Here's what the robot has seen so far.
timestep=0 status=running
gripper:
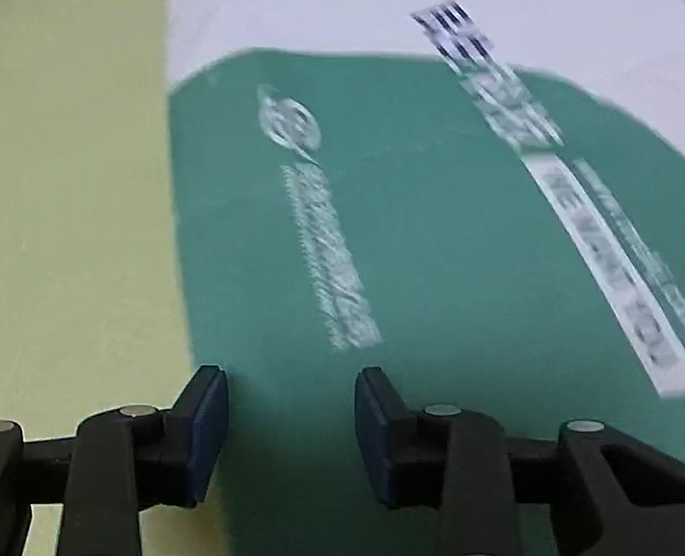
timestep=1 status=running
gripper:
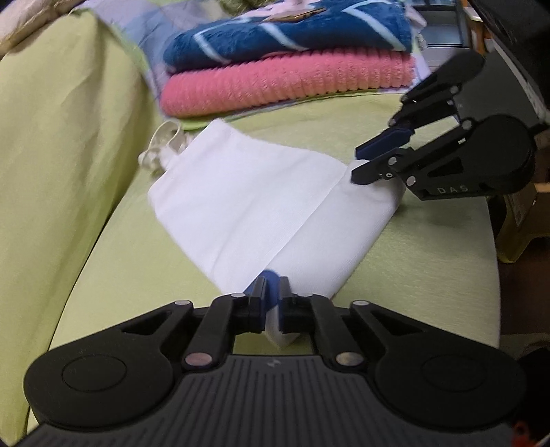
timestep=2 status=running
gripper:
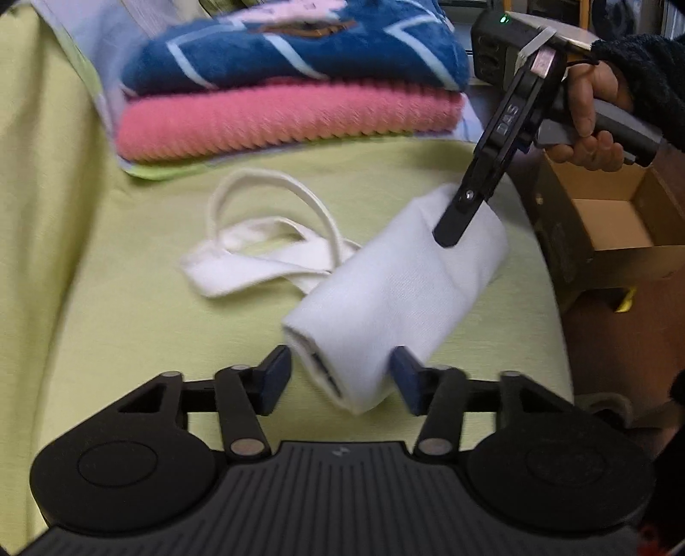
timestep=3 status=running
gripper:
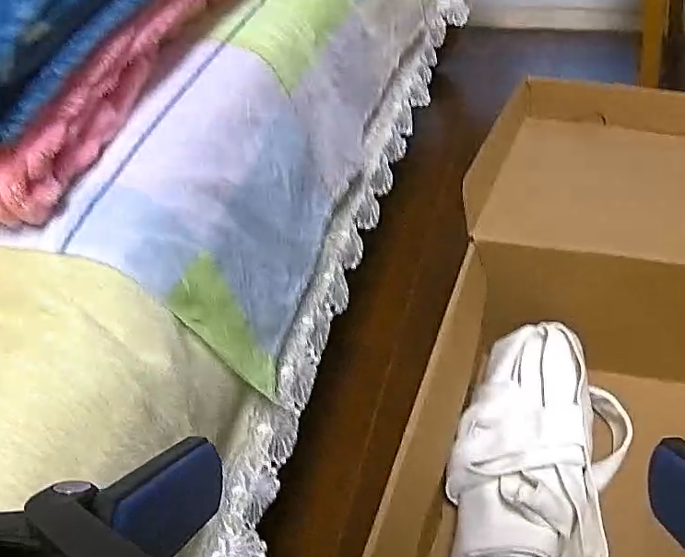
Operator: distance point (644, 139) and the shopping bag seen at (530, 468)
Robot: ~35 cm
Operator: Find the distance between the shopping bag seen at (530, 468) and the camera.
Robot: ~42 cm
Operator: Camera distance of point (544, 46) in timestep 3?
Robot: ~127 cm
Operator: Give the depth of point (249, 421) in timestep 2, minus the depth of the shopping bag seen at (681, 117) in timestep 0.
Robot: -14 cm
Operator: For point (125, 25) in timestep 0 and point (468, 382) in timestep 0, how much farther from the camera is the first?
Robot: ~17 cm
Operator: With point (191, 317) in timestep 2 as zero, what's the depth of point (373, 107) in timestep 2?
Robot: ~6 cm
